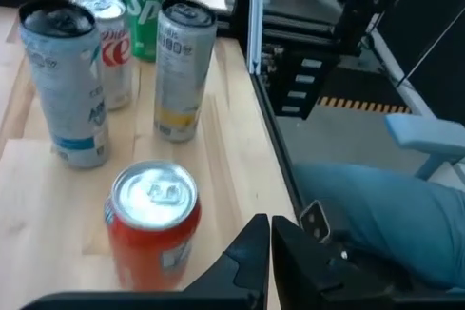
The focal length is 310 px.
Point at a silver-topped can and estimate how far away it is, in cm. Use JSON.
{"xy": [59, 32], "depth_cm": 22.7}
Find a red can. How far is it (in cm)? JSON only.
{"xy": [151, 207], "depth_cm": 19.5}
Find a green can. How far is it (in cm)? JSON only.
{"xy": [145, 34], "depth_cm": 44.4}
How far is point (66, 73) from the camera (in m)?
0.242
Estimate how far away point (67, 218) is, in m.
0.300
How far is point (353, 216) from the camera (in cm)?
60.0
